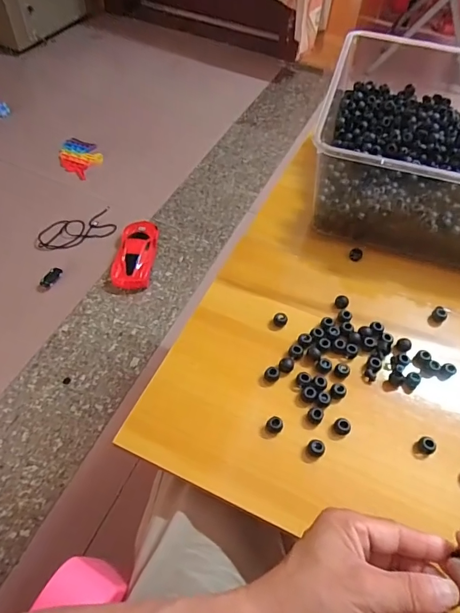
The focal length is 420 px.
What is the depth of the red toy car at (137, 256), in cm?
115.1
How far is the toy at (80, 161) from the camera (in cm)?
142.0
